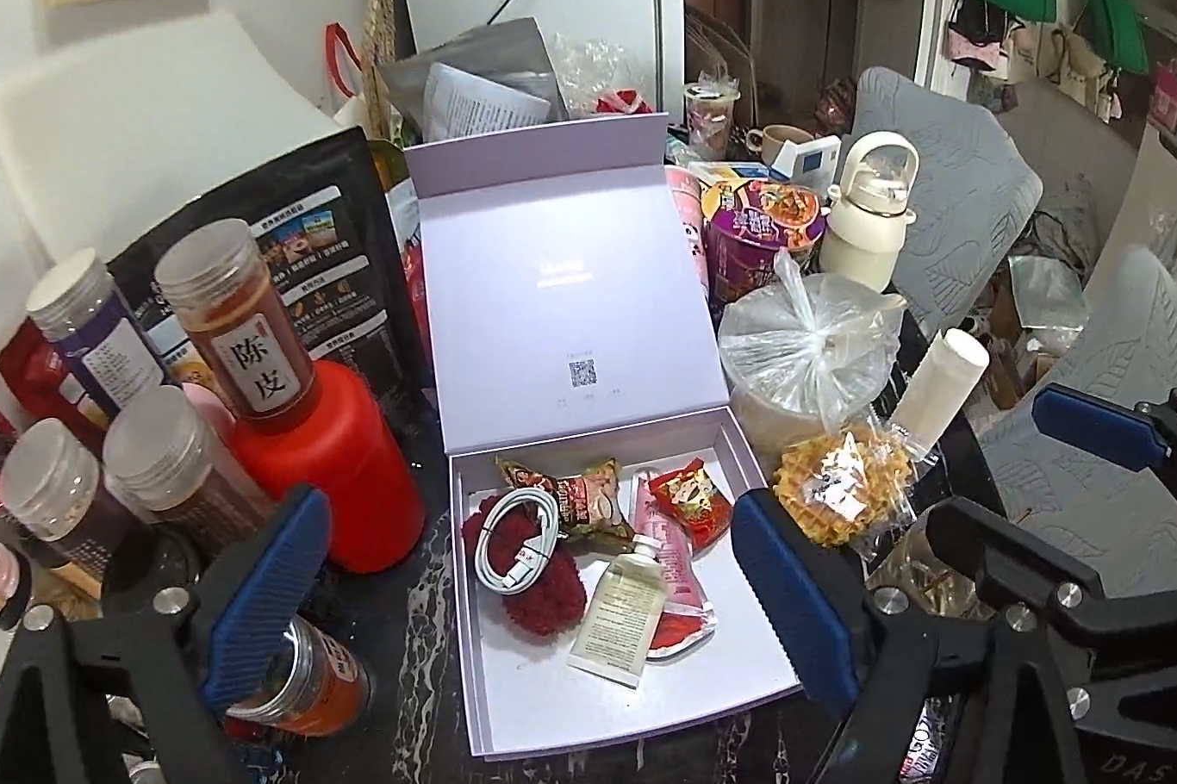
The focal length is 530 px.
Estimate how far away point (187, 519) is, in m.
0.214
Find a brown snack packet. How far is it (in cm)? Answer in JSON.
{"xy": [583, 490], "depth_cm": 35.9}
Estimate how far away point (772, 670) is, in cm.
28.4
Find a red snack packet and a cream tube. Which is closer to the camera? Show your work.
Red snack packet: at (691, 497), depth ≈ 36.2 cm
Cream tube: at (619, 605), depth ≈ 32.0 cm
Compare the depths: 32.0 < 36.2
Closer to the camera: cream tube
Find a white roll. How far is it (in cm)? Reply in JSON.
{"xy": [941, 381], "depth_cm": 32.5}
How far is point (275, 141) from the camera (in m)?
0.465
